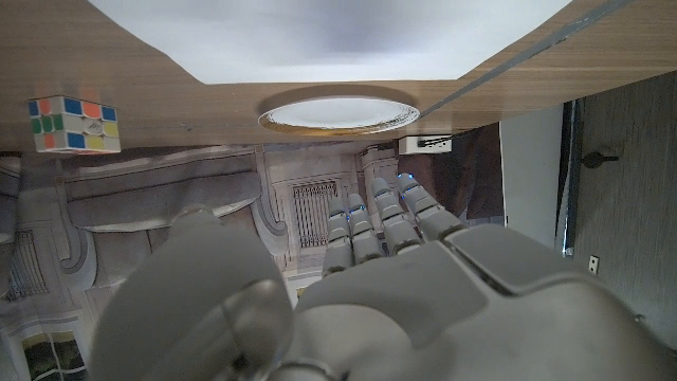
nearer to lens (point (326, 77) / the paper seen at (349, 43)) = The paper seen at (349, 43)
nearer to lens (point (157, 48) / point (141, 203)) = Point (157, 48)
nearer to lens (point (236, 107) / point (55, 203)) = Point (236, 107)
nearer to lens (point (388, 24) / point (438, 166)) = Point (388, 24)
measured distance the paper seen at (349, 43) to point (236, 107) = 9 in
